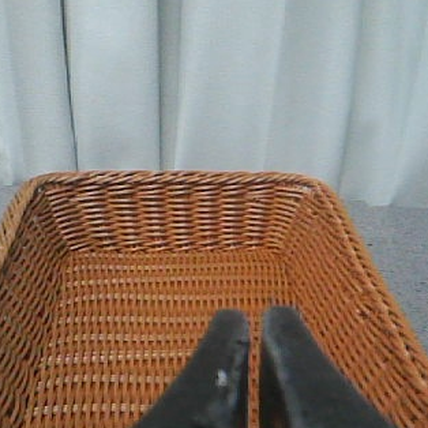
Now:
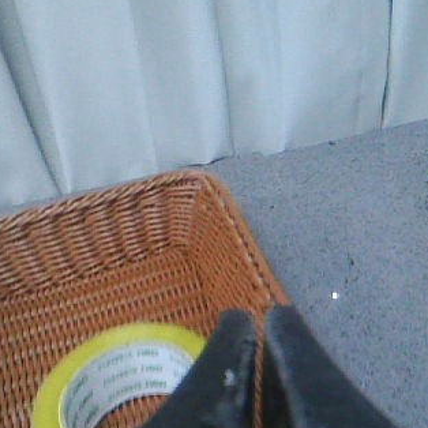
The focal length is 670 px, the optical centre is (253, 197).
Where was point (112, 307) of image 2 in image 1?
[196, 279]
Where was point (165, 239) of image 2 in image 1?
[260, 238]
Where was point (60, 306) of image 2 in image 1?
[146, 267]
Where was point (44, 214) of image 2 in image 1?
[154, 178]
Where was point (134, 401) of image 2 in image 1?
hidden
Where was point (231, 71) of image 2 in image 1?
[356, 112]
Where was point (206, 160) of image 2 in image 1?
hidden
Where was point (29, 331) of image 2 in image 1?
[110, 280]
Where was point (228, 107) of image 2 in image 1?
[344, 146]
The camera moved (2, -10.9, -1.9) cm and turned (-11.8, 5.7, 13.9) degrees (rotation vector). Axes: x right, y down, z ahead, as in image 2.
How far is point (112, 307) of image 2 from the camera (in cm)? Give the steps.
Same point in image 1: (196, 279)
Lens distortion: small
Without the rotation = (196, 279) rotated by (11.8, -5.7, -13.9) degrees = (134, 161)
Shift in y = 161 − 307 = -146 px
Pixels from centre = 161 − 197 = -36 px
Depth = (focal length × move down − pixels from centre × move ahead) / shift = (670 × (-10.9) − (-36) × (-1.9)) / (-146) = (-7303 − 68.4) / (-146) = -7371.4 / (-146) = 50.5 cm
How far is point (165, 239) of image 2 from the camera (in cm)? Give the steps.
Same point in image 1: (260, 238)
Lens distortion: small
Without the rotation = (260, 238) rotated by (11.8, -5.7, -13.9) degrees = (186, 106)
Shift in y = 106 − 239 = -133 px
Pixels from centre = 106 − 197 = -91 px
Depth = (focal length × move down − pixels from centre × move ahead) / shift = (670 × (-10.9) − (-91) × (-1.9)) / (-133) = (-7303 − 172.9) / (-133) = -7475.9 / (-133) = 56.2 cm
